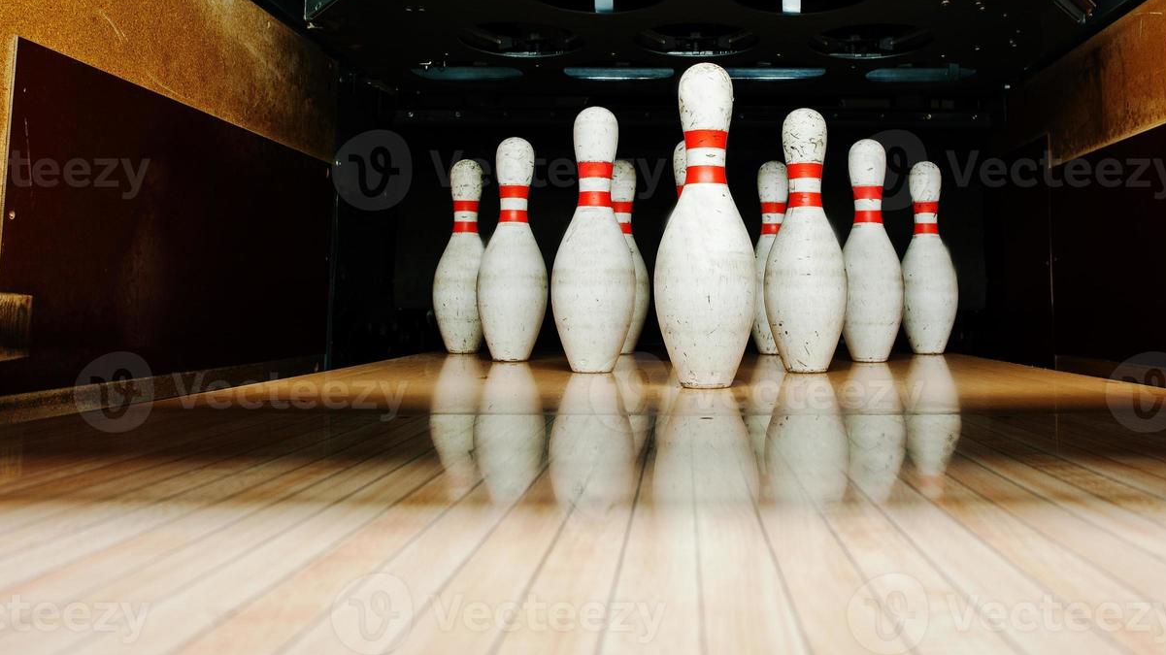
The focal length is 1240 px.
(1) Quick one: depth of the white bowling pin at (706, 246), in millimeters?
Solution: 1456
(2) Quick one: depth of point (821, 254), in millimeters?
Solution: 1611
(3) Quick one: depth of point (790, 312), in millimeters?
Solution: 1629
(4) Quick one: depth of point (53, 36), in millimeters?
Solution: 1312
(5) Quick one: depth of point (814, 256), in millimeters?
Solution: 1609
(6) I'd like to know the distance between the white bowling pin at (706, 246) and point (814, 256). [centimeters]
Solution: 20.8
